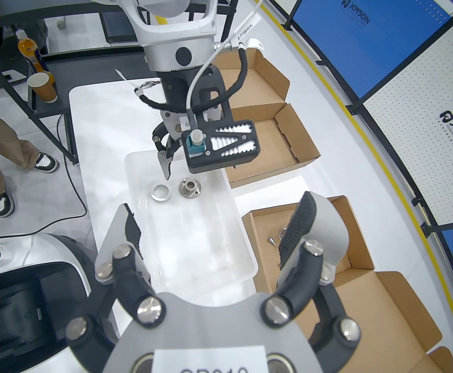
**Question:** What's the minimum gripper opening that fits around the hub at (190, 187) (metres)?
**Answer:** about 0.053 m

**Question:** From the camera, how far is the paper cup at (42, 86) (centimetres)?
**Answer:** about 57.1 cm

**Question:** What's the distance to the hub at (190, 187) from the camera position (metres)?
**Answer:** about 0.433 m

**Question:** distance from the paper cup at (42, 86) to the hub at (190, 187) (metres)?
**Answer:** about 0.688 m

